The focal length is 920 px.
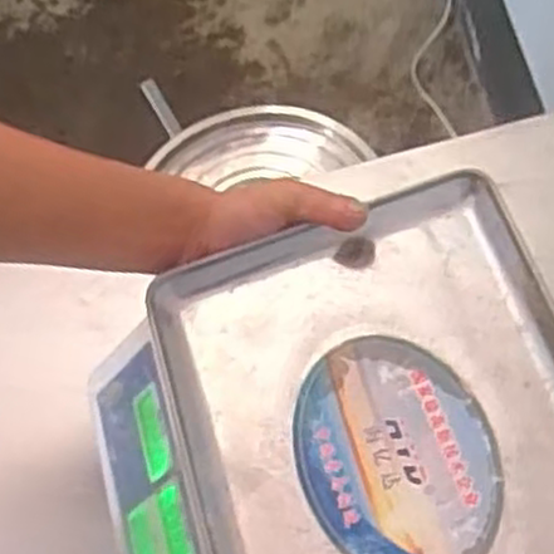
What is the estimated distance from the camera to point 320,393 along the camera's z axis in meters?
0.558

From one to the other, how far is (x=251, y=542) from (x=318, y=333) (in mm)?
141

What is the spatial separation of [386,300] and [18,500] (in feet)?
1.147

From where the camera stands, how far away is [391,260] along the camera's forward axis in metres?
0.600

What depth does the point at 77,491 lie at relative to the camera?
0.704m

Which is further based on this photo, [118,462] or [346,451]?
[118,462]

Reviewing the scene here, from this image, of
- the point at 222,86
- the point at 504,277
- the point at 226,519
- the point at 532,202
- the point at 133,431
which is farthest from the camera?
the point at 222,86

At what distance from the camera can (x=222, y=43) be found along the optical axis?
206.5 cm

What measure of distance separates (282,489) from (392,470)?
0.215 feet

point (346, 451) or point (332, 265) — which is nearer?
point (346, 451)

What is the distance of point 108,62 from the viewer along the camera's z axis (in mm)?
2088

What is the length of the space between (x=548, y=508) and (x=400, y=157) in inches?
14.72

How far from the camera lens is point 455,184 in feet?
1.967

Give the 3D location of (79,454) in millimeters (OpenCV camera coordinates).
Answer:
(-155, 139, 717)

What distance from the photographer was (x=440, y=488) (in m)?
0.512

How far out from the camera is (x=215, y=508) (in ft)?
1.709

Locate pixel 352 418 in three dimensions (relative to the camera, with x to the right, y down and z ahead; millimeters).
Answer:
(45, 85, 545)

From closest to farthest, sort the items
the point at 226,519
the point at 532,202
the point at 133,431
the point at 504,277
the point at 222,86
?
1. the point at 226,519
2. the point at 504,277
3. the point at 133,431
4. the point at 532,202
5. the point at 222,86

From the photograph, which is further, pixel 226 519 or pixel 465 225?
pixel 465 225

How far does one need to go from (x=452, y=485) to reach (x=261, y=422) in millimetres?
121

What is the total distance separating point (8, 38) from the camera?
88.60 inches

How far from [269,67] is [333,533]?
158.0 cm

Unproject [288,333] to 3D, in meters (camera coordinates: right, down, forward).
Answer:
(0.007, 0.036, 0.589)
